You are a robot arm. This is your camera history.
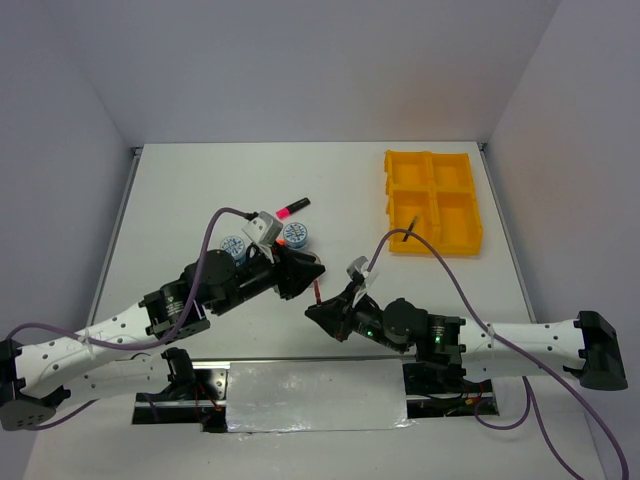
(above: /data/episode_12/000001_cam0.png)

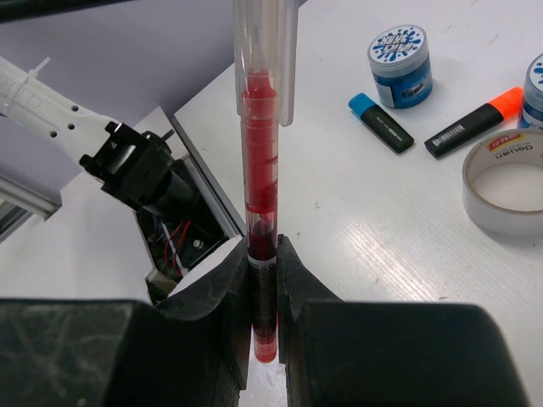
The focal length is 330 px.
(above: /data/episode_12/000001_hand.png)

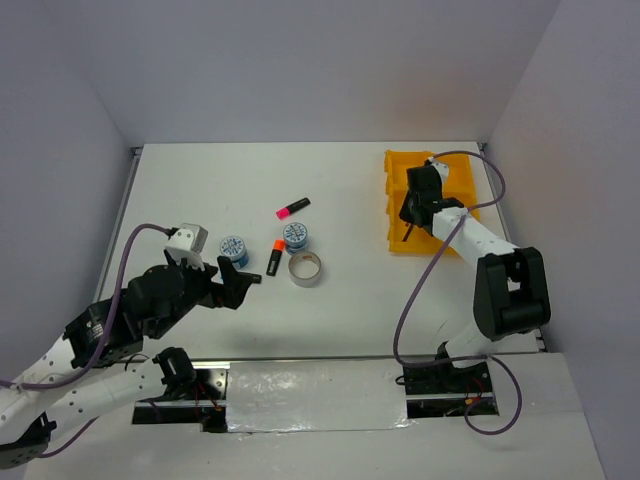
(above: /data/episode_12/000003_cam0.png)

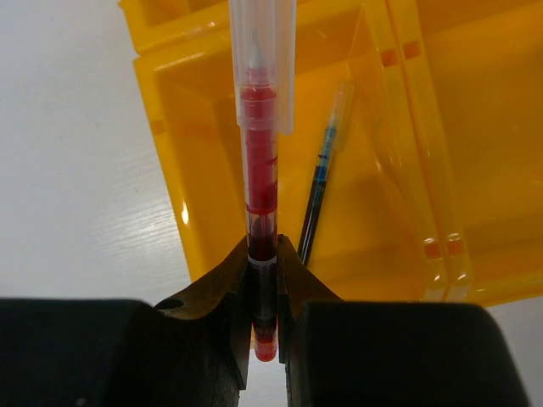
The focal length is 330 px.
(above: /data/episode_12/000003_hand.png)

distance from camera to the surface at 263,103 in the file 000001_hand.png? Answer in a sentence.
The depth is 7.8 cm.
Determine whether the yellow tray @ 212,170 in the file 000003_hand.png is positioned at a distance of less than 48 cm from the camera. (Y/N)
Y
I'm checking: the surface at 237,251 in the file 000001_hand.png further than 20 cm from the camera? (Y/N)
N
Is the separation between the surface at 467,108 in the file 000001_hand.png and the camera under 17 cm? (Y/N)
N
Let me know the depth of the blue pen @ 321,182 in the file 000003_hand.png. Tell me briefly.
About 22.1 cm from the camera.
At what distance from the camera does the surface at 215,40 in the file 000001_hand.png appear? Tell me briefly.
65.5 cm or so.
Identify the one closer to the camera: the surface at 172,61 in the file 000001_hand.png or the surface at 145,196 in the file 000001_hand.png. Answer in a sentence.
The surface at 145,196 in the file 000001_hand.png is closer to the camera.
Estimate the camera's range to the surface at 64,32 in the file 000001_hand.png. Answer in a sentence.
Its depth is about 53.3 cm.
